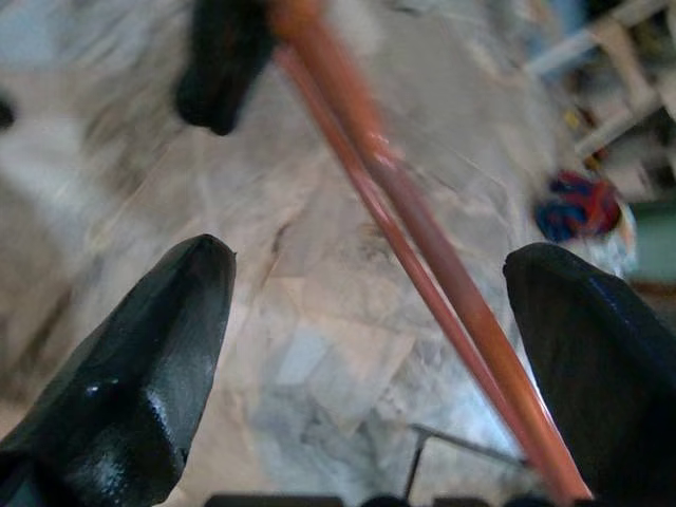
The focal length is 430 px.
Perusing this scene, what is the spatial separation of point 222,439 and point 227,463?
4.8cm

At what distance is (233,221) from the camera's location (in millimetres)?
884

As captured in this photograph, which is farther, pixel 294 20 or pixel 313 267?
pixel 313 267

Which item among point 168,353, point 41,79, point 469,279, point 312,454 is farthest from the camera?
point 312,454

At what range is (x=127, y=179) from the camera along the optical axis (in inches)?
31.33

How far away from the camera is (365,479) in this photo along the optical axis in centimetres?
104.8

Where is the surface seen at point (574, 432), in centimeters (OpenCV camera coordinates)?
(4.2, 3.2, 7.6)

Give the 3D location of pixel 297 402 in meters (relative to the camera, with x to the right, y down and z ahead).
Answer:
(-0.092, 0.337, 0.941)

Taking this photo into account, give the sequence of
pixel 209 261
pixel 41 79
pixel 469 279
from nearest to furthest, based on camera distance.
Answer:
pixel 209 261
pixel 469 279
pixel 41 79

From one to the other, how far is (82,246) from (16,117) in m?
0.25

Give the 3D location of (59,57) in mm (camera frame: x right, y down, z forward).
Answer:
(-518, -358, 789)

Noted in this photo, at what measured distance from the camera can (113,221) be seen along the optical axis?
768mm

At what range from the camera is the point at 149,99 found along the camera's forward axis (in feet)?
2.76

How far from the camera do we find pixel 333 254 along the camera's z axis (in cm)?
103.4

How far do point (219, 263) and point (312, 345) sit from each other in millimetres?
913

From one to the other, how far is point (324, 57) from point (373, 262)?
1012mm

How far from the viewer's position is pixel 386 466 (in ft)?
3.59

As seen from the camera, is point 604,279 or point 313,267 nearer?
point 604,279

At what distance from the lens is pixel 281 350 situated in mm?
927

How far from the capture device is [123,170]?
0.80m

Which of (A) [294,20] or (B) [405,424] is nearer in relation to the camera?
(A) [294,20]

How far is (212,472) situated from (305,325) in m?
0.34

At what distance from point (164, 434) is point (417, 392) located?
120.7 cm
